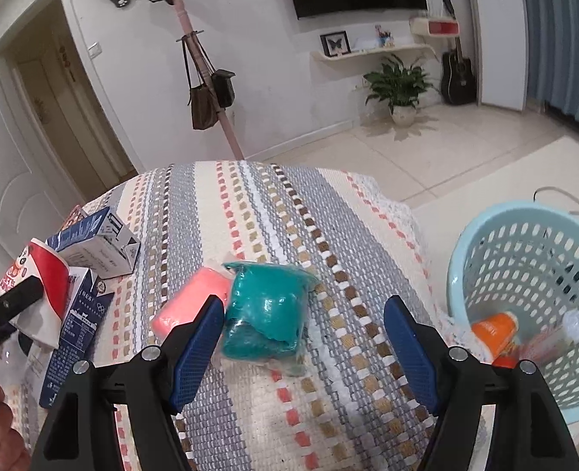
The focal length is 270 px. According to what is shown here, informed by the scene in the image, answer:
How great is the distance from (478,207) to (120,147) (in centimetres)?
345.9

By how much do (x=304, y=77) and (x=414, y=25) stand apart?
100.7 centimetres

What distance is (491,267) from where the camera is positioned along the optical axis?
29.4 cm

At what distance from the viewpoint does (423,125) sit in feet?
5.405

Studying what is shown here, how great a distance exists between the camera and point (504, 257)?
0.280 metres

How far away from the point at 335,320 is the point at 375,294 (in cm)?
2.7

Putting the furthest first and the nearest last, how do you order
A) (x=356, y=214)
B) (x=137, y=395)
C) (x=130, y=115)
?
1. (x=130, y=115)
2. (x=356, y=214)
3. (x=137, y=395)

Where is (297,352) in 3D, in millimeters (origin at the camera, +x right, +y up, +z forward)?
(3, -57, 120)

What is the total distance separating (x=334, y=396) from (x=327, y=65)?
73.08 inches

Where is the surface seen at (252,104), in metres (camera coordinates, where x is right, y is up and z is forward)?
(-0.250, 0.844, 1.560)

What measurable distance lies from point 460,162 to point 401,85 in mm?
636

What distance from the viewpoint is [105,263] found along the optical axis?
0.650ft

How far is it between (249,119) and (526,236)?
167.6 centimetres

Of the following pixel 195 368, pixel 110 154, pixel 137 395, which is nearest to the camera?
pixel 137 395

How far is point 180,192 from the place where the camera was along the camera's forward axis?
10.57 inches

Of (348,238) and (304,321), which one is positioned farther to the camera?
(348,238)

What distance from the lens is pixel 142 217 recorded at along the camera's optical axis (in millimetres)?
263

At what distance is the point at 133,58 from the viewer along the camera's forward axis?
1.122m

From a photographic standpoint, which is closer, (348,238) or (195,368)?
(195,368)

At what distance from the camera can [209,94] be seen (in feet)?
3.878

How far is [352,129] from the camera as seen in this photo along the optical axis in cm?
180.9

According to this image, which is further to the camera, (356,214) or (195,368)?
(356,214)

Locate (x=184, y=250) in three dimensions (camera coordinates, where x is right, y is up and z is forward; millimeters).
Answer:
(-88, -13, 210)
